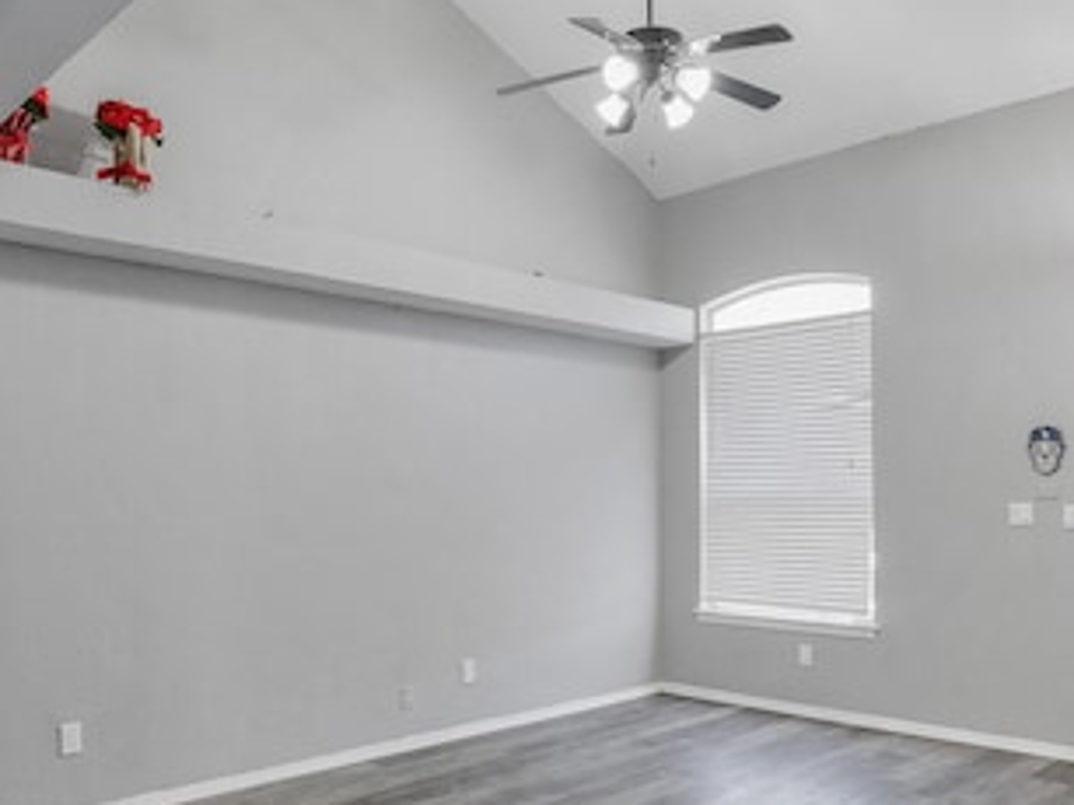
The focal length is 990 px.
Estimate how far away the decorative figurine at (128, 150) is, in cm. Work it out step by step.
Edges: (128, 100), (128, 189)
True size ~ 36.8 cm
Size in pixels = 189 - 100 = 89 px
Distance = focal length * true size / size in pixels = 990 * 36.8 / 89 = 409.3 cm
